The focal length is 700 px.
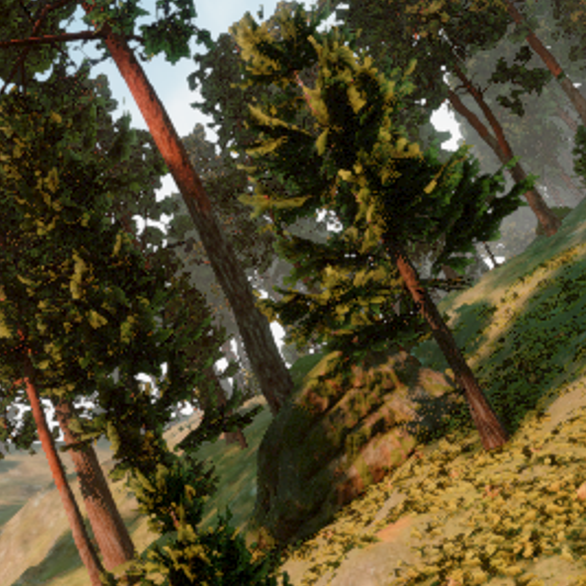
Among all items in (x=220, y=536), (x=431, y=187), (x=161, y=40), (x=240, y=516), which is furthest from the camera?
(x=240, y=516)

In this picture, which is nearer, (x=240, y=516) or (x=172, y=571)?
(x=172, y=571)

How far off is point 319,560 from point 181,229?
3981 centimetres

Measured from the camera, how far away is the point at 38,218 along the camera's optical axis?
28.5 meters

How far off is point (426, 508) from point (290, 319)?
6.63 metres

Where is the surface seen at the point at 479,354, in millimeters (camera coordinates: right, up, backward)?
(7739, -2826, -33447)

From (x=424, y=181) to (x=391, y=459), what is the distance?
12.6 meters

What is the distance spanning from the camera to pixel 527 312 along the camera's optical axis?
3314 centimetres

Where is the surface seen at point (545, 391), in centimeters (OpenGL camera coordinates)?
(785, -333, -2525)

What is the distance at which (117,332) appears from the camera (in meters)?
27.2

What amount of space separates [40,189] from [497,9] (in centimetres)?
3268

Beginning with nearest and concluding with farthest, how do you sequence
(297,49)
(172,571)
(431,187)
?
(172,571) → (431,187) → (297,49)

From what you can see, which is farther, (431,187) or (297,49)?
(297,49)

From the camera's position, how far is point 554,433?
2124 centimetres

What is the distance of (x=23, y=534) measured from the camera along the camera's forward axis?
59295mm

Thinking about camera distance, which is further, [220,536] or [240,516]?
[240,516]

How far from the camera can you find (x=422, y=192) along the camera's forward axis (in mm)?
21402

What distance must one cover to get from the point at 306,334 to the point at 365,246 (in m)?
14.4

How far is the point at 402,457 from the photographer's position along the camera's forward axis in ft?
96.5

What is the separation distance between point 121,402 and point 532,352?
15.8m

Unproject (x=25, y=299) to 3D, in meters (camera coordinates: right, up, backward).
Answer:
(-13.87, -0.37, -34.21)

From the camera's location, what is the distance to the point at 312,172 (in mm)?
26663

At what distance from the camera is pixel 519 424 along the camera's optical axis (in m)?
23.8
